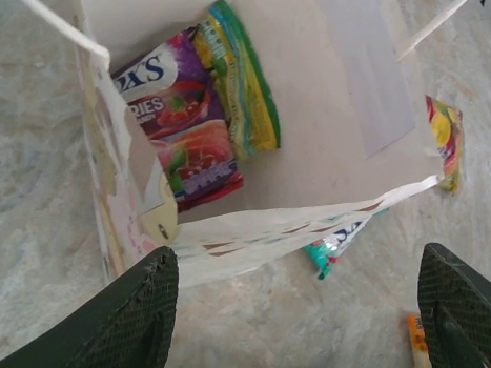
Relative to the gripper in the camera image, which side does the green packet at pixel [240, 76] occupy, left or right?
left
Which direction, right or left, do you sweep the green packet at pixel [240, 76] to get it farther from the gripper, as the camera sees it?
left
